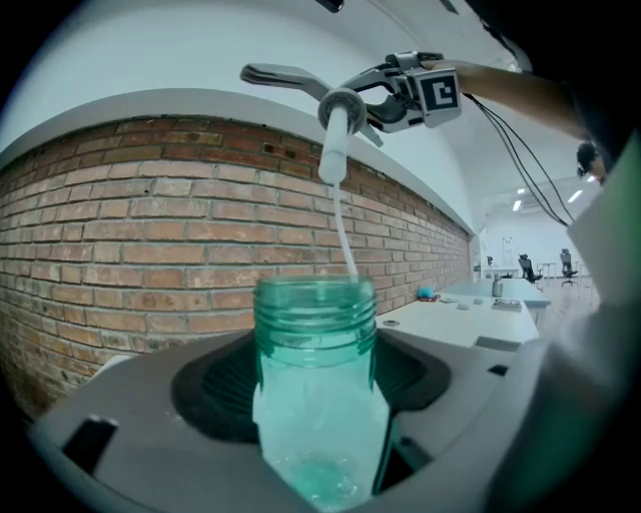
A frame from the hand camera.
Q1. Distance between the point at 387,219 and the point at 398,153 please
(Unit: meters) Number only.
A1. 0.315

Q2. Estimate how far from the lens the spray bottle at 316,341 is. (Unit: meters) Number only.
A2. 0.059

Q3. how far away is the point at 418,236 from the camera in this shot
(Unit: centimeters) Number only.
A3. 84.9

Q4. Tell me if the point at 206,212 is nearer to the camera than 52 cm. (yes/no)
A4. Yes

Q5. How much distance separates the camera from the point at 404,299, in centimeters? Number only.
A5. 72.5

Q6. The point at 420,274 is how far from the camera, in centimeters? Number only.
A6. 83.5

